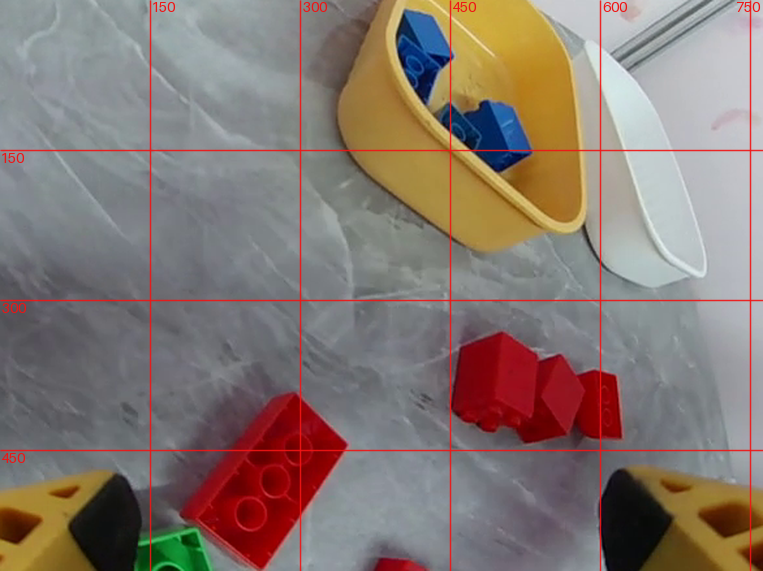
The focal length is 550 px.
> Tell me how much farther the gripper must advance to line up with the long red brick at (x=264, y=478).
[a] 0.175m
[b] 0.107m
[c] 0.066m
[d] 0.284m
c
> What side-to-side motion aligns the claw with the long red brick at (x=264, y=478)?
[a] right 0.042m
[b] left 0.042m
b
